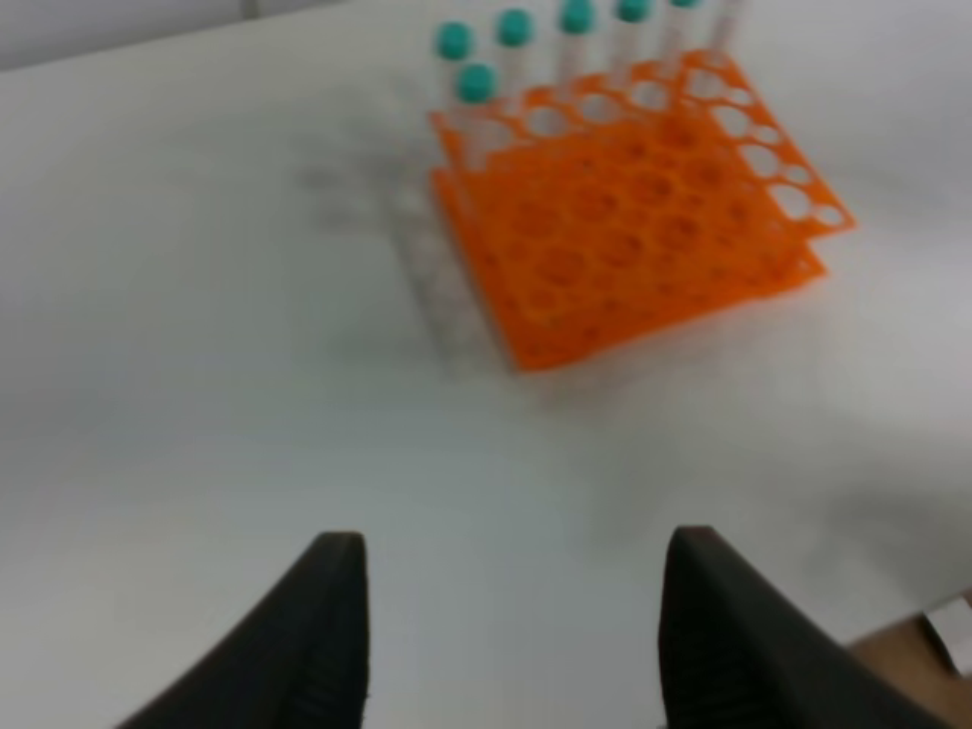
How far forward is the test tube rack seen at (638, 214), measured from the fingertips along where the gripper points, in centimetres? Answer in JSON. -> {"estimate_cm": 42}
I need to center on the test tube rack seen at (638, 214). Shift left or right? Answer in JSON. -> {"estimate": "right"}
